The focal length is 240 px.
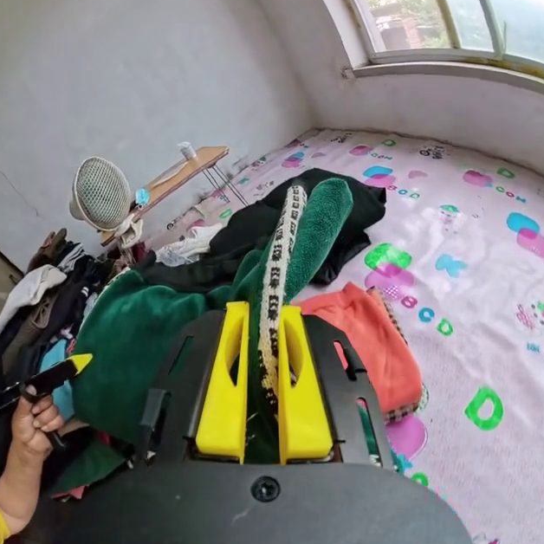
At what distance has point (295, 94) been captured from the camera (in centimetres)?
163.7

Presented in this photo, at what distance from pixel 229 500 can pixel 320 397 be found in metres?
0.042

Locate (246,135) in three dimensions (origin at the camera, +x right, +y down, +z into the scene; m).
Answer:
(-0.173, -0.987, 1.617)

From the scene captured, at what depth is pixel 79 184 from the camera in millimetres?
536

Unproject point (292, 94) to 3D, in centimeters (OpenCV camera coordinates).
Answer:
(17.0, -137.4, 162.8)

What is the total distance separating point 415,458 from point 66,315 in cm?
92.2

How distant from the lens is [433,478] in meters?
0.254

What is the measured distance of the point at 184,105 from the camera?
1.322 metres

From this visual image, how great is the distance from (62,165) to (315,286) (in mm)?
1613

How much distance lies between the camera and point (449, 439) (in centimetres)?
28.8

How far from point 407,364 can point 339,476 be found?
308mm

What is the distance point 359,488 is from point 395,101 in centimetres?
174.0

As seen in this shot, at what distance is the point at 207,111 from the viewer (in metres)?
1.412

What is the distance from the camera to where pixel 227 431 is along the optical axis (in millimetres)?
57

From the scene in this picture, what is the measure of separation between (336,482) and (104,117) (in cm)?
177.4

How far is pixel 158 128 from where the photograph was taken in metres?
1.309

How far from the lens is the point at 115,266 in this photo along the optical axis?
40.15 inches

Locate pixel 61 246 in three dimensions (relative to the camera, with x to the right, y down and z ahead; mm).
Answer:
(-1062, -161, 959)
